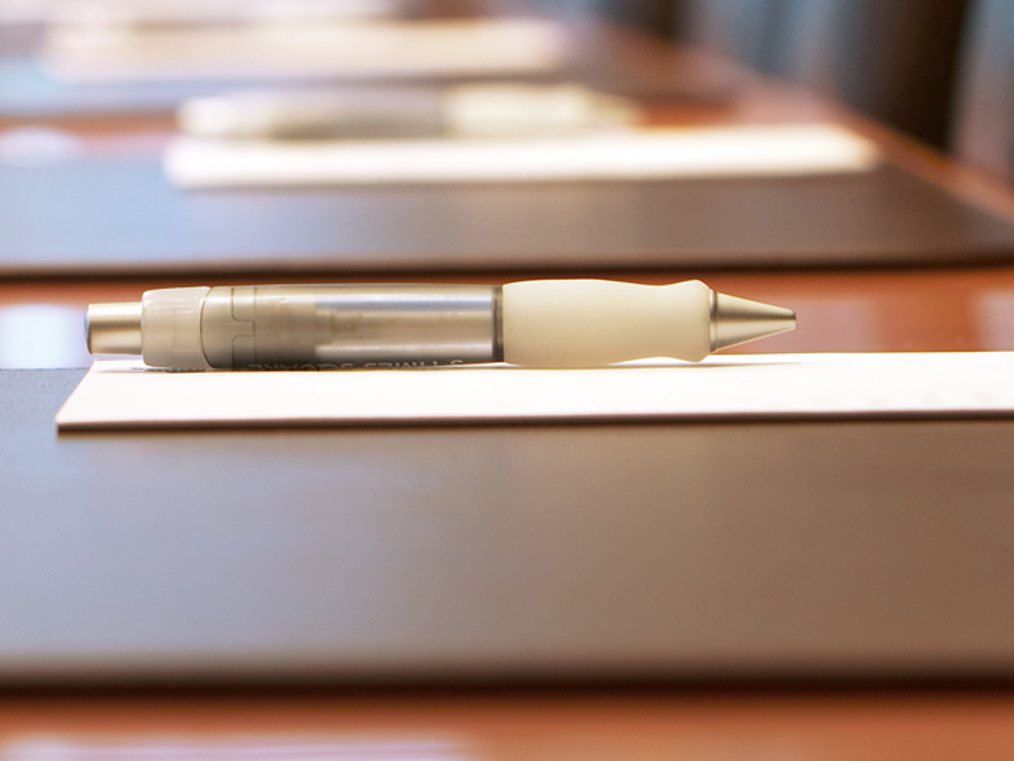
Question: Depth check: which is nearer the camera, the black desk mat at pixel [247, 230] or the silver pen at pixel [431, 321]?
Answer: It looks like the silver pen is nearer.

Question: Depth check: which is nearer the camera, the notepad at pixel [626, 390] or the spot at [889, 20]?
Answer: It looks like the notepad at pixel [626, 390] is nearer.

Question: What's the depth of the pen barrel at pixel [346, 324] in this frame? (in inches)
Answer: Close to 37.8 inches.

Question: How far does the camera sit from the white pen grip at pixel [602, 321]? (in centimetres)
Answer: About 96.2 centimetres.

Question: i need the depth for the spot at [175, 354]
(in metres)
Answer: Roughly 0.965 metres from the viewpoint.

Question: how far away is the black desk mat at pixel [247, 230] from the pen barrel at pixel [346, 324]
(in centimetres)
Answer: Approximately 24.5 centimetres.

